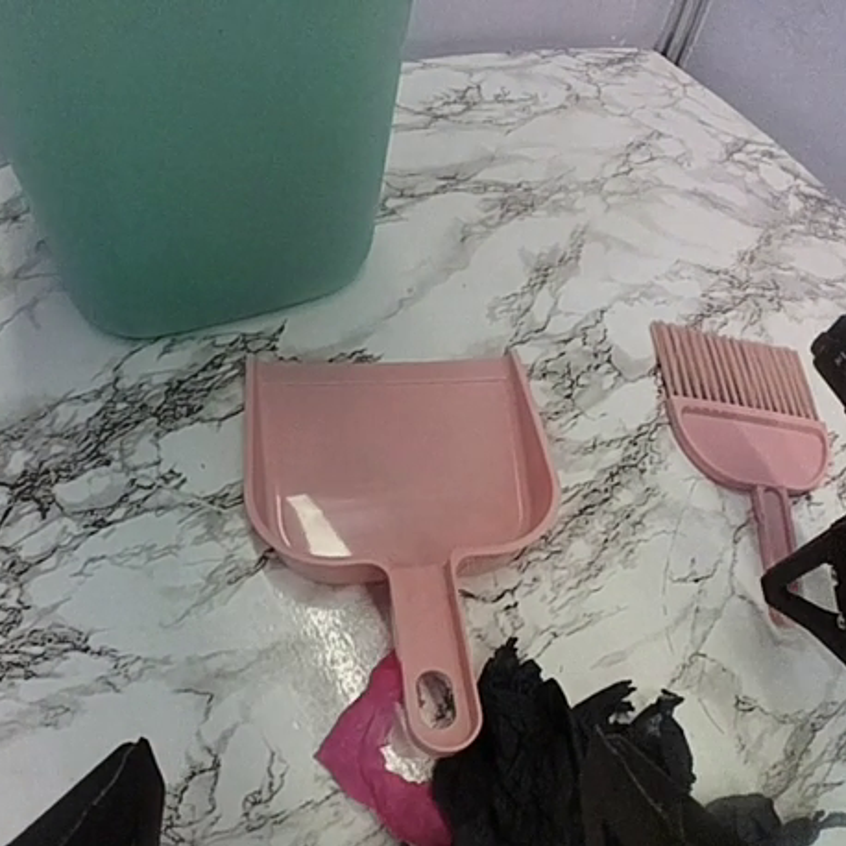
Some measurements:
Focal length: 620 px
### Give the lateral move that would center the gripper on the pink brush near (x=743, y=414).
[a] right: 0.22 meters [b] left: 0.22 meters
a

### if the hand moves 0.12 meters straight ahead, does it still fall short of the pink dustpan near (x=405, y=475)
[a] No [b] Yes
b

### would 0.6 meters of forward travel leave the gripper short of the pink brush near (x=743, y=414)
[a] No [b] Yes
a

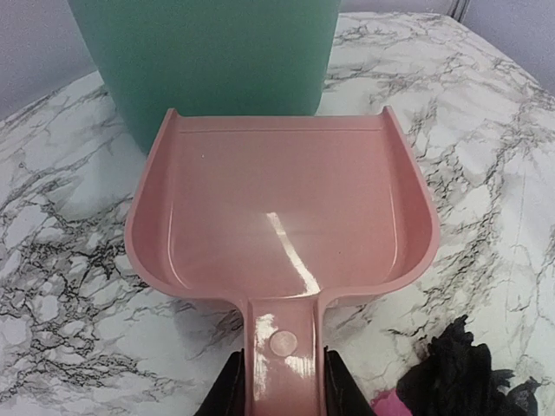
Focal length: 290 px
### if the hand moves 0.09 meters straight ahead, does it still fall short of the pink dustpan near (x=280, y=217)
[a] Yes [b] No
b

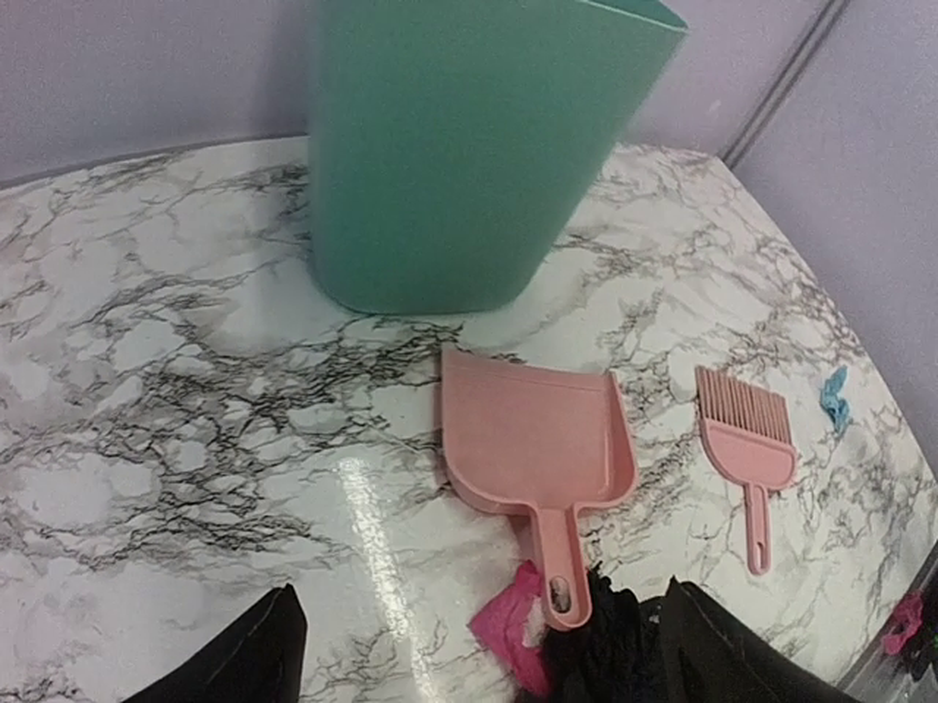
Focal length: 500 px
### if the hand moves 0.45 meters straight ahead, does it still fall short of the pink brush near (x=743, y=418)
[a] Yes [b] No
b

